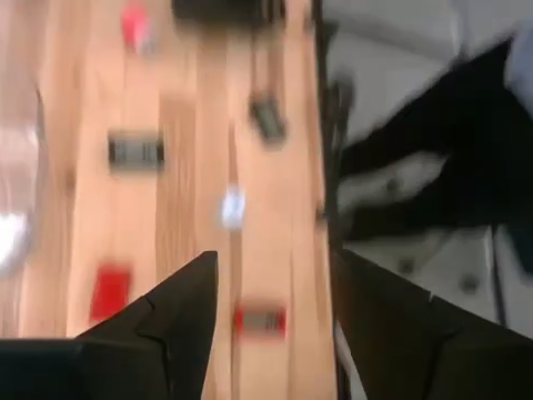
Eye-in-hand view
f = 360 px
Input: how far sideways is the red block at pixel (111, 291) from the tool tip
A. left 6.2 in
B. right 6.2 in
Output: A
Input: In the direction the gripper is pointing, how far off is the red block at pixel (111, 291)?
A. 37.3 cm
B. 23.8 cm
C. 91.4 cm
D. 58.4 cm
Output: B
